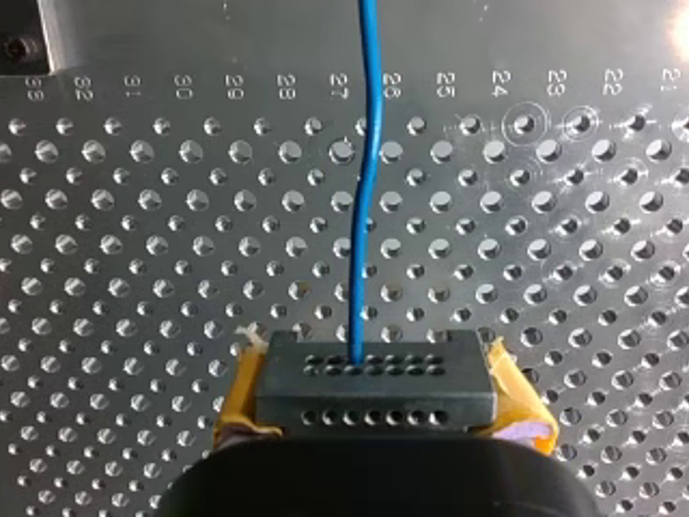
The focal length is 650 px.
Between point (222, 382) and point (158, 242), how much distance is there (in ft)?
0.235

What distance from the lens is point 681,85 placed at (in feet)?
0.765

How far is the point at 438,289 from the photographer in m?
0.273

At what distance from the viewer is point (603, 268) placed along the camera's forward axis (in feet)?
0.859

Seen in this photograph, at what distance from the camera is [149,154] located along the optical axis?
26.7cm

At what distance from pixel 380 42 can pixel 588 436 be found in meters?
0.197

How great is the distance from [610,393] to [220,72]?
0.696 ft

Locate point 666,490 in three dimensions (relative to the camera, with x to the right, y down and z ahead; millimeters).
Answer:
(151, 109, 299)

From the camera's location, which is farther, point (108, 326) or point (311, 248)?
point (108, 326)

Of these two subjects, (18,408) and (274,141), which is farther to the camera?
(18,408)

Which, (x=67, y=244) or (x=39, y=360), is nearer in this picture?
(x=67, y=244)

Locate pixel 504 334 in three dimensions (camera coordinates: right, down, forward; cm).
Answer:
(7.0, 3.3, 27.8)

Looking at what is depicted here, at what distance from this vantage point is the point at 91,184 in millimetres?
272

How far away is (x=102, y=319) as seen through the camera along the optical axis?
296 millimetres

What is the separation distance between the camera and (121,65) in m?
0.253

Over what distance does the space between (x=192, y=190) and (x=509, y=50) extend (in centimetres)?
13.5

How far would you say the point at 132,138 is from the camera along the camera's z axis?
0.263 meters

